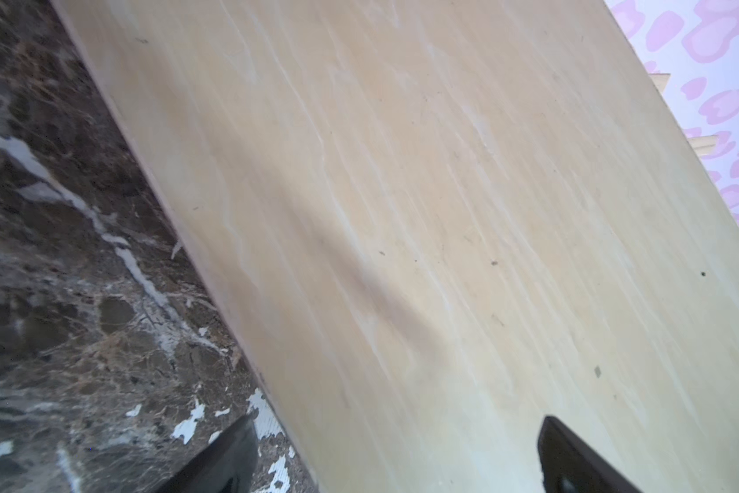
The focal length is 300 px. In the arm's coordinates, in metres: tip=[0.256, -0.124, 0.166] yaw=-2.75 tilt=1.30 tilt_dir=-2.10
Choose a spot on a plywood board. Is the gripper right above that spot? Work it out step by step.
Plywood board: at (469, 250)
Going straight down, the gripper lands at: (93, 390)
Gap right in the picture ≈ 0.061 m
Gap up in the picture ≈ 0.066 m
Picture right, in the arm's axes = (cos(yaw), sin(yaw)) = (cos(-2.75), sin(-2.75)) = (-0.924, -0.382)
Picture up, in the arm's axes = (-sin(yaw), cos(yaw)) = (0.382, -0.924)
Move = gap right · picture right + gap up · picture up = 0.061 · (-0.924, -0.382) + 0.066 · (0.382, -0.924) = (-0.031, -0.084) m
New position = tip + move = (0.256, -0.124) + (-0.031, -0.084) = (0.225, -0.208) m
Length of the move = √((-0.031)² + (-0.084)²) = 0.090 m
Lined up (within 0.02 m)? 0.090 ≥ 0.02, so no
